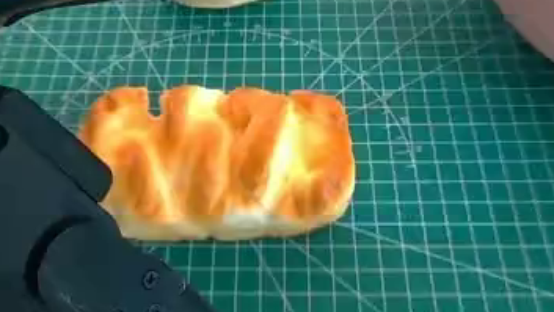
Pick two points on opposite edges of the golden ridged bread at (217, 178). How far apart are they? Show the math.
Real size ≈ 6.0 cm
Edge pixels: (216, 89), (219, 241)
Size in the image = √((219 - 216)² + (241 - 89)²) = 152 px
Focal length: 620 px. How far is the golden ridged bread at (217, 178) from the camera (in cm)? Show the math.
Depth = focal length · real size / size in the image = 620 · 6.0 / 152 = 24.5 cm
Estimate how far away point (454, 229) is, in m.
0.253
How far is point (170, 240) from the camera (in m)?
0.254
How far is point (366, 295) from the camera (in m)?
0.239
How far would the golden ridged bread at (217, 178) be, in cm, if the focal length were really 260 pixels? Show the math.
Depth = focal length · real size / size in the image = 260 · 6.0 / 152 = 10.3 cm
